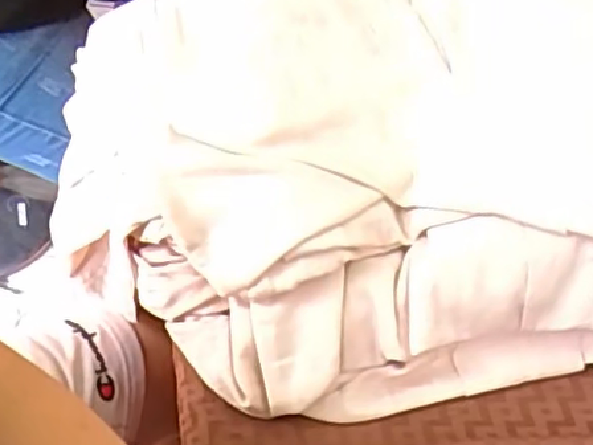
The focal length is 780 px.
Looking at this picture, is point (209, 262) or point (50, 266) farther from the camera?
point (50, 266)

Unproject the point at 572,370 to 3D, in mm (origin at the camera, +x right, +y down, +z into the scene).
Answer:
(174, 94, 532)

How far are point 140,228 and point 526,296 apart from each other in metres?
0.238

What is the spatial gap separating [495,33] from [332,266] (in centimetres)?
20.9

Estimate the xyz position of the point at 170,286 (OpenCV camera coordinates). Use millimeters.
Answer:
(-83, 41, 495)

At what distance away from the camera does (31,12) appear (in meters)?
0.733

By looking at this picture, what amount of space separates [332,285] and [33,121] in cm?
46.2

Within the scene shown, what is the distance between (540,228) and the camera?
0.478 meters

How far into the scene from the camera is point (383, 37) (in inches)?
21.59

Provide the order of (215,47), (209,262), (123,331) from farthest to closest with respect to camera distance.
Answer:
(123,331)
(215,47)
(209,262)

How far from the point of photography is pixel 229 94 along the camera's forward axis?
0.494 metres

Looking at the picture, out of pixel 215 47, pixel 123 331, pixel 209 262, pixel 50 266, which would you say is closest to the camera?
pixel 209 262

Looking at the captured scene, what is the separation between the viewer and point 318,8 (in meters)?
0.532

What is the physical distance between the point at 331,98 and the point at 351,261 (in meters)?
0.109

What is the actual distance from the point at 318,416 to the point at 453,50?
26.5cm

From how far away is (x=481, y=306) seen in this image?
0.483 meters

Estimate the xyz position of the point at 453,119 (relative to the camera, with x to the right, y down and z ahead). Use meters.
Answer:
(0.100, -0.068, 0.520)

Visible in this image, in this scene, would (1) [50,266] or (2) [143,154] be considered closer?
(2) [143,154]

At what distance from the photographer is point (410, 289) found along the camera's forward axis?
1.589 ft

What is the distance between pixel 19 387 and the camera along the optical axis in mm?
352

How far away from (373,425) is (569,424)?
0.124 metres

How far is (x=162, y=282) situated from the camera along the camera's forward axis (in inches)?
19.52

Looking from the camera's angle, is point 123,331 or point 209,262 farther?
point 123,331
